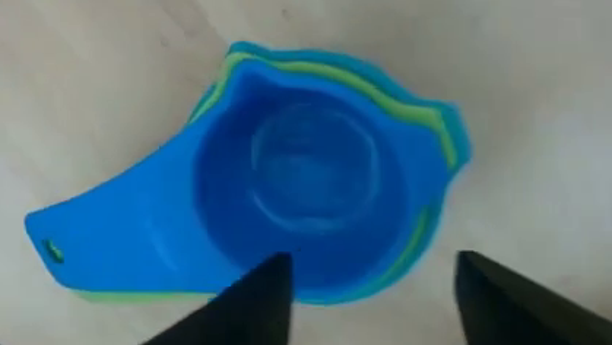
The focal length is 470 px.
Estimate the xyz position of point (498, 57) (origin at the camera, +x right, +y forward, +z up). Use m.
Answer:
(0.061, 0.147, 0.036)

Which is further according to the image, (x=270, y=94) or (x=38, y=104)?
(x=38, y=104)

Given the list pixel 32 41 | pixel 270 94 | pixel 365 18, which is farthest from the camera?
pixel 32 41

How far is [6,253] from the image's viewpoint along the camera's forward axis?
0.705ft

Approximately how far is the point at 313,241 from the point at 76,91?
108 mm

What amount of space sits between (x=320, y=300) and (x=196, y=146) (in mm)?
56

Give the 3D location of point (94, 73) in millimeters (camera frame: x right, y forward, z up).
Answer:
(-77, 177, 36)

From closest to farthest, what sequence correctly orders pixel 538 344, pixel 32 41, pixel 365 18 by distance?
pixel 538 344 → pixel 365 18 → pixel 32 41

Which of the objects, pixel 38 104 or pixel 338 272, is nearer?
pixel 338 272

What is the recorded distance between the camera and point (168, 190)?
0.132 metres

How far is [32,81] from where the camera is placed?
0.183m

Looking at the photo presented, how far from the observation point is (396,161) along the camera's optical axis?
0.122m

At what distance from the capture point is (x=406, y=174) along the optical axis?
0.120 m

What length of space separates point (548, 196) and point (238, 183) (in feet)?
0.344

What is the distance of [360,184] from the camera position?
0.465ft

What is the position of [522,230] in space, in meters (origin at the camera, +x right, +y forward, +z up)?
(0.077, 0.164, -0.021)

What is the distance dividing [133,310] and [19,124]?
0.090m

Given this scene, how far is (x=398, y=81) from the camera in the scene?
0.155m

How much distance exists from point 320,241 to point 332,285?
0.050 ft

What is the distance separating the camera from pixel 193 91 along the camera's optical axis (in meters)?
0.171

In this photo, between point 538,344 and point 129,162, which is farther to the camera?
point 129,162

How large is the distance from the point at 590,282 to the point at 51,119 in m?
0.212

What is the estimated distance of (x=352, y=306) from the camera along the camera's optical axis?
0.188 meters
